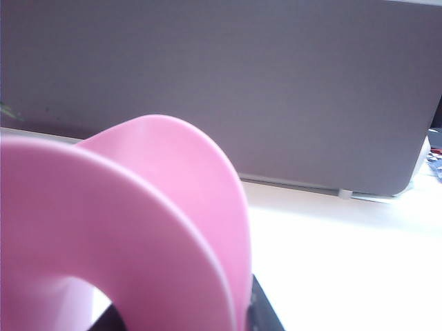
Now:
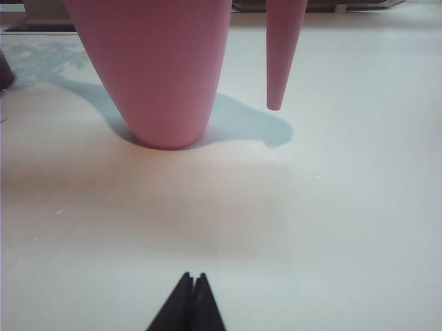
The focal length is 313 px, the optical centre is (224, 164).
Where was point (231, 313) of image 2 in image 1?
out of view
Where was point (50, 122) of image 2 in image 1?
out of view
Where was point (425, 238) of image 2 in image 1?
out of view
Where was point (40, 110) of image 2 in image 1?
out of view
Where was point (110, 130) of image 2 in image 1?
out of view
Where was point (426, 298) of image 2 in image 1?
out of view
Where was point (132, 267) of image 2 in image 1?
out of view
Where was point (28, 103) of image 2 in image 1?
out of view
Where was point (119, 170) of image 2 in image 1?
out of view
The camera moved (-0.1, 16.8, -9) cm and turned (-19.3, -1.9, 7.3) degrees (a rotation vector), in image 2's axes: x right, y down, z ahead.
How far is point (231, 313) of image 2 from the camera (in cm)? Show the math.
In image 1: out of view, so can't triangulate
Estimated depth ≈ 20.1 cm
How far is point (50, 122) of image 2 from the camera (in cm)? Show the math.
In image 1: out of view, so can't triangulate
Estimated depth ≈ 38.0 cm
